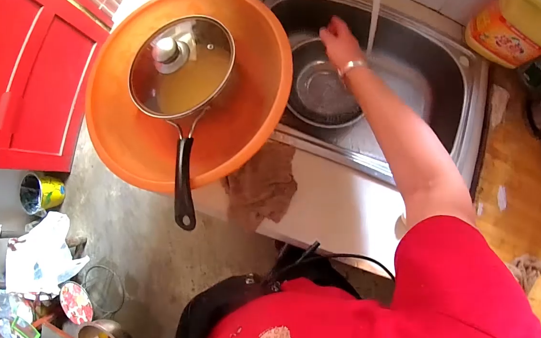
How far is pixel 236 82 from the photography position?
1.712 ft

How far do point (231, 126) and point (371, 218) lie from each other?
1.001 feet

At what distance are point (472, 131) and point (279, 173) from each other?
415 mm

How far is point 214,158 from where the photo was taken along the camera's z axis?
0.540 metres

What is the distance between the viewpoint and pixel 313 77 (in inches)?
27.54

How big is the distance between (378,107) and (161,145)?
38.1cm

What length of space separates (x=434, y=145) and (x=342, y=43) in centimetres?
22.3

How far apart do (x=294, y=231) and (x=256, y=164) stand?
13.9cm

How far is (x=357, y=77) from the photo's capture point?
1.347 ft

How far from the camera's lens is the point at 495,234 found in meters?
0.466

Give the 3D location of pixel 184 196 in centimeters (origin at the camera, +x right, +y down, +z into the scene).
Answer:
(-12.1, 3.8, 40.0)

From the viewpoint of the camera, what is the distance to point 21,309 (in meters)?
0.991

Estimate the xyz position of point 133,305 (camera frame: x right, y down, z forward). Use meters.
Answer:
(-0.711, 0.682, 1.273)

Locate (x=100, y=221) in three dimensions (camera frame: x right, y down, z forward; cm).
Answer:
(-86.9, 24.5, 131.1)

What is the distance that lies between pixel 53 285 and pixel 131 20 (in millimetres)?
1262

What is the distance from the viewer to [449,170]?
31.5 cm

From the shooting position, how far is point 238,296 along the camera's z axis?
0.394 meters

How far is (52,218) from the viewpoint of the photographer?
107.7 cm
